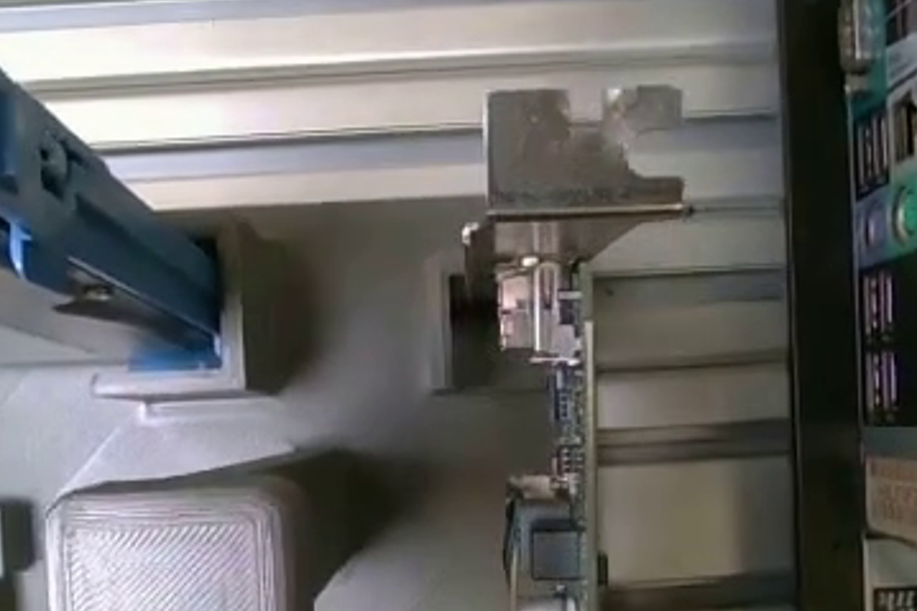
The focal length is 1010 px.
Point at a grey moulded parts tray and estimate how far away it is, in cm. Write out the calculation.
Location: (185, 579)
Edges: (52, 608), (315, 595)
Span in pixels = sqrt((315 - 52)^2 + (608 - 595)^2) = 263 px
Physical span: about 3.0 cm
Depth = focal length * physical span / span in pixels = 1010 * 3.0 / 263 = 11.5 cm
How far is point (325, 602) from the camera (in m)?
0.26
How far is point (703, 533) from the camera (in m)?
0.26
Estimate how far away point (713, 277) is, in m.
0.26
